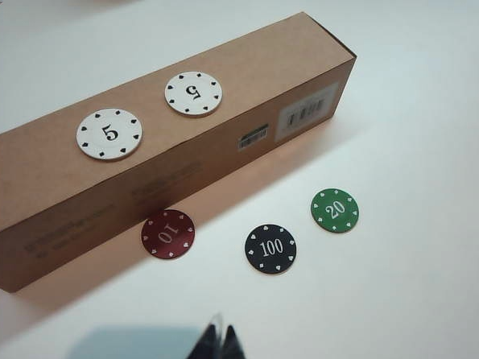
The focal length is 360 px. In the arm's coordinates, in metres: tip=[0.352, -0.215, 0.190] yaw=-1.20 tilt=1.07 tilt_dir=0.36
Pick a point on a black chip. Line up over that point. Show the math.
Black chip: at (271, 249)
Going straight down, the gripper lands: below the picture
Offset right in the picture ~ 0.026 m
Offset up in the picture ~ 0.093 m
Picture right, in the arm's axes = (cos(yaw), sin(yaw)) = (cos(-1.20), sin(-1.20)) = (0.362, -0.932)
Picture up, in the arm's axes = (-sin(yaw), cos(yaw)) = (0.932, 0.362)
Move = offset right * picture right + offset up * picture up = 0.026 * (0.362, -0.932) + 0.093 * (0.932, 0.362) = (0.096, 0.009) m
Goal = tip + move = (0.352, -0.215) + (0.096, 0.009) = (0.448, -0.206) m
Distance to move = sqrt(0.096**2 + 0.009**2) = 0.096 m
Lined up before the move (within 0.02 m)? 0.096 >= 0.02, so no
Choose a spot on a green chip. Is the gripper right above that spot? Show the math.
Green chip: at (334, 210)
Going straight down, the gripper lands: below the picture
Offset right in the picture ~ 0.077 m
Offset up in the picture ~ 0.128 m
Picture right, in the arm's axes = (cos(yaw), sin(yaw)) = (cos(-1.20), sin(-1.20)) = (0.362, -0.932)
Picture up, in the arm's axes = (-sin(yaw), cos(yaw)) = (0.932, 0.362)
Move = offset right * picture right + offset up * picture up = 0.077 * (0.362, -0.932) + 0.128 * (0.932, 0.362) = (0.147, -0.025) m
Goal = tip + move = (0.352, -0.215) + (0.147, -0.025) = (0.499, -0.240) m
Distance to move = sqrt(0.147**2 + (-0.025)**2) = 0.149 m
Lined up (within 0.02 m)? 0.149 >= 0.02, so no
